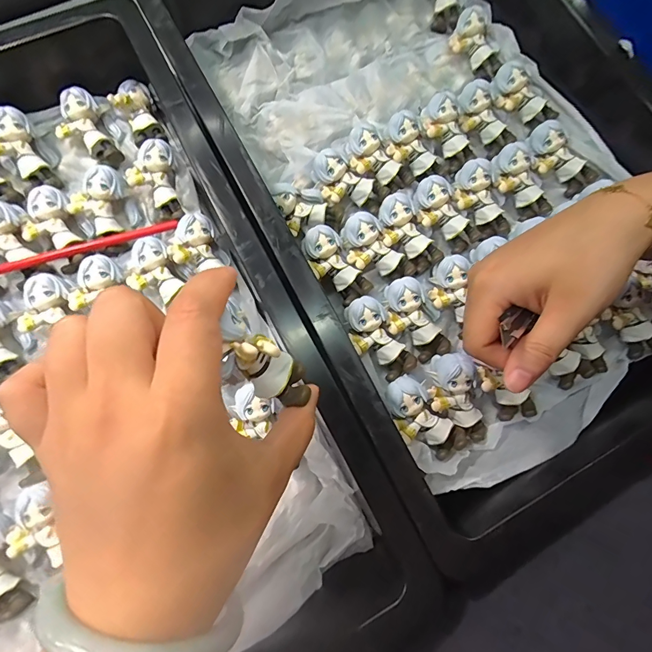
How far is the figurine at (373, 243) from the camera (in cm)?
29.1
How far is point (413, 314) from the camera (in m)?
0.275
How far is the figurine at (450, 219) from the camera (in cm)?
30.2
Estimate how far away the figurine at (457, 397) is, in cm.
27.0
